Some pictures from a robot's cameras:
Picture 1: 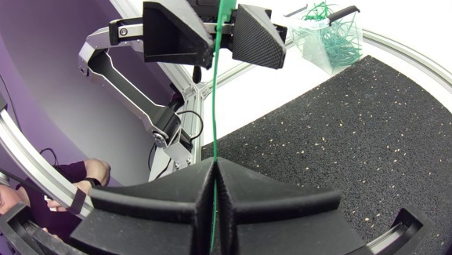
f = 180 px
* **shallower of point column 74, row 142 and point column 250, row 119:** Point column 250, row 119.
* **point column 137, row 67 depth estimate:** 2377 mm.
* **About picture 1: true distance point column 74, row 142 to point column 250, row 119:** 1403 mm.
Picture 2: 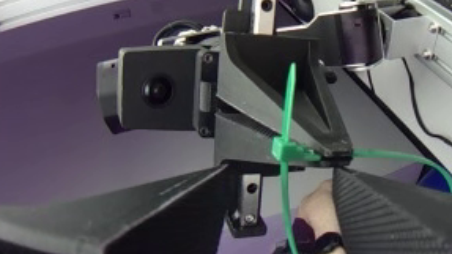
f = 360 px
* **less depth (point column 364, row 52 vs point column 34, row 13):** Point column 364, row 52.
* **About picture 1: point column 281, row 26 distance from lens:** 149 mm.
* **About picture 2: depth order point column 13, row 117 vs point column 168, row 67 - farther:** Point column 13, row 117.
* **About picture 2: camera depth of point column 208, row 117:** 194 mm.
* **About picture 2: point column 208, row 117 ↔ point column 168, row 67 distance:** 35 mm.
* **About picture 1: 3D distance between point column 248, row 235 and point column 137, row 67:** 2859 mm.
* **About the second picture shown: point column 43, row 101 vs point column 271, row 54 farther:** Point column 43, row 101.
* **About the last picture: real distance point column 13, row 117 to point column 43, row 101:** 242 mm.
